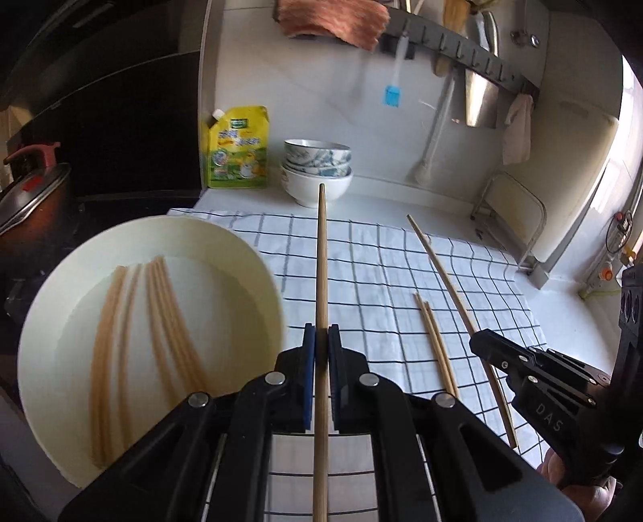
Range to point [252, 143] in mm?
438
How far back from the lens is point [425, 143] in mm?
463
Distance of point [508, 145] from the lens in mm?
367
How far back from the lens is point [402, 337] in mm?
275
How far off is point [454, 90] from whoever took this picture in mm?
362
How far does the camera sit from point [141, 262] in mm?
254
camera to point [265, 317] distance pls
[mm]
232
